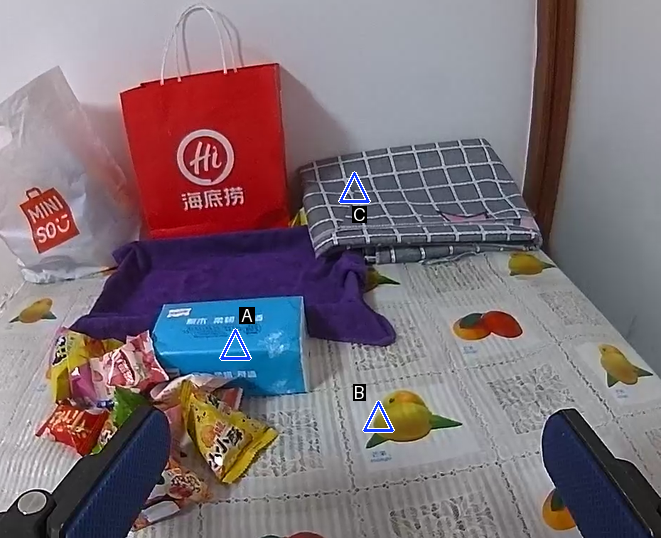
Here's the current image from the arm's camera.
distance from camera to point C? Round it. ~70 cm
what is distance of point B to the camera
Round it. ~38 cm
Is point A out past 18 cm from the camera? yep
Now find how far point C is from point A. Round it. ~38 cm
